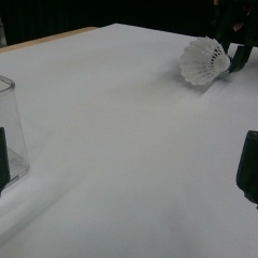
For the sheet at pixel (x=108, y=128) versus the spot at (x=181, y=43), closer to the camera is the sheet at pixel (x=108, y=128).
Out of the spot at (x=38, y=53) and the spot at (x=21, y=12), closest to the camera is the spot at (x=38, y=53).
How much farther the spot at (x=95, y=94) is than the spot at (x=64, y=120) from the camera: 57 millimeters.
